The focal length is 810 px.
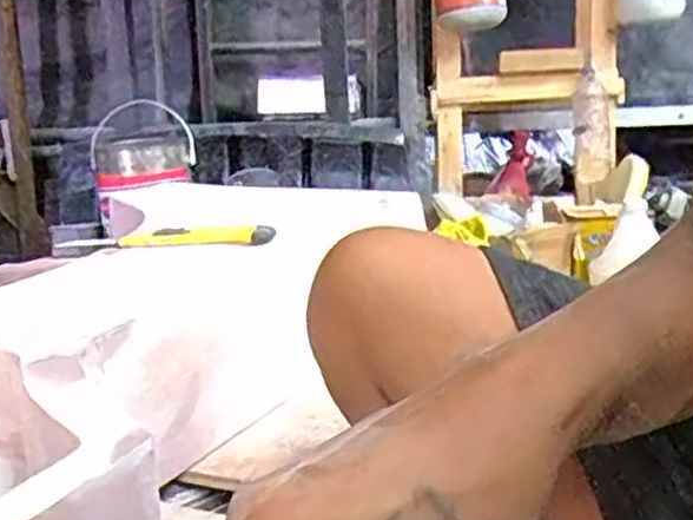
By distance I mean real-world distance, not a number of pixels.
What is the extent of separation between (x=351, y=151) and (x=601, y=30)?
0.641 meters

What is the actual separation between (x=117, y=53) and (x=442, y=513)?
5.756ft

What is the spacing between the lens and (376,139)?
5.783ft

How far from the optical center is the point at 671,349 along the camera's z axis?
11.40 inches

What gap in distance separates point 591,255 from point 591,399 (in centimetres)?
130.8

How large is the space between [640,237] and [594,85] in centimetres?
44.6

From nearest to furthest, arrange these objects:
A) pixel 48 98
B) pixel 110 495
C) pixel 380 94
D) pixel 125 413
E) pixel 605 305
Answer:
pixel 605 305 < pixel 110 495 < pixel 125 413 < pixel 48 98 < pixel 380 94

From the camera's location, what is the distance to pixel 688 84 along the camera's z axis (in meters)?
2.246

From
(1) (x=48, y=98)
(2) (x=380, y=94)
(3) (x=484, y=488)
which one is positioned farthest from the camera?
(2) (x=380, y=94)

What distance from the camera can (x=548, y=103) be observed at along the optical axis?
6.285ft

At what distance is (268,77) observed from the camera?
1885 mm

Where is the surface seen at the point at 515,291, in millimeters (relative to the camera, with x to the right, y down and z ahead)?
(99, 18, 481)

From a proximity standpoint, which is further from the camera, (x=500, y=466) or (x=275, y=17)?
(x=275, y=17)

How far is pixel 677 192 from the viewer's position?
72.70 inches

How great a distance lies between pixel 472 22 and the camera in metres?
1.730

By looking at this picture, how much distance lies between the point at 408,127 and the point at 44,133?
844mm

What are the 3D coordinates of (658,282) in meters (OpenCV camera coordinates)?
(0.116, 0.008, 0.306)

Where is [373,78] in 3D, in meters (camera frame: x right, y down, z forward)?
(0.066, -0.450, 1.991)

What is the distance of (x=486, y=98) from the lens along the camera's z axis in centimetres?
183.1

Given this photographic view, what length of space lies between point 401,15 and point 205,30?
530 mm

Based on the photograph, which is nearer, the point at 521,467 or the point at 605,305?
the point at 521,467

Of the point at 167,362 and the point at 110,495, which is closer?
the point at 110,495

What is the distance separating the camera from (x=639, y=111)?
2.235m
